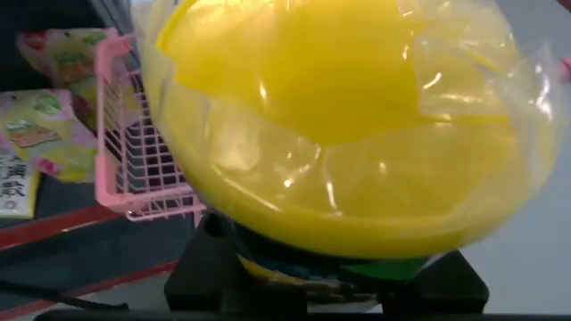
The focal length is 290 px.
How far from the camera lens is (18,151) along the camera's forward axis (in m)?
0.506

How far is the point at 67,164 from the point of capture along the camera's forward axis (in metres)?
0.542

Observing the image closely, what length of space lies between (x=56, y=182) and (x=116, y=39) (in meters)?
0.322

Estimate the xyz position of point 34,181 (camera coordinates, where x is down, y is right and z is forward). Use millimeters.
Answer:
(40, -495, 576)

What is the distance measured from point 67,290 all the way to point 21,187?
0.465 m

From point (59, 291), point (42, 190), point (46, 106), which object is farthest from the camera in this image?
point (59, 291)

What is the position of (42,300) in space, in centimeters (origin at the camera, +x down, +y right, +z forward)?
(40.5, -70.5, 85.0)

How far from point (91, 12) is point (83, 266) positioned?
0.735 metres

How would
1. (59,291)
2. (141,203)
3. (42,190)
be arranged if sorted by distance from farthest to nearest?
(59,291)
(42,190)
(141,203)

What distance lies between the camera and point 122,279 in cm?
91.1

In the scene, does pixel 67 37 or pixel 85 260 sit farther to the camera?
pixel 85 260

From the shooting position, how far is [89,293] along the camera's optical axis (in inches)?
35.90

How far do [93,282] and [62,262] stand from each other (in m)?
0.117

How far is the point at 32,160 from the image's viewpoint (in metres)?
0.524

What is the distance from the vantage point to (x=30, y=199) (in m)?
0.562

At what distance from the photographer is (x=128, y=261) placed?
2.929 ft

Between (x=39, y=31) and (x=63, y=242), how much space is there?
657 millimetres

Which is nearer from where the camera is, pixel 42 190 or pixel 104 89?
pixel 104 89

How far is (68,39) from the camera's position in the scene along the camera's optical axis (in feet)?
1.737

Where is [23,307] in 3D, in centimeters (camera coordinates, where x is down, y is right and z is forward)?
(42.0, -74.8, 84.0)

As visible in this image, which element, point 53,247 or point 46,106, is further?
point 53,247

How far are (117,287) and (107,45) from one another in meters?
0.793

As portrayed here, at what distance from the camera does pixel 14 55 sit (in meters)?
0.555
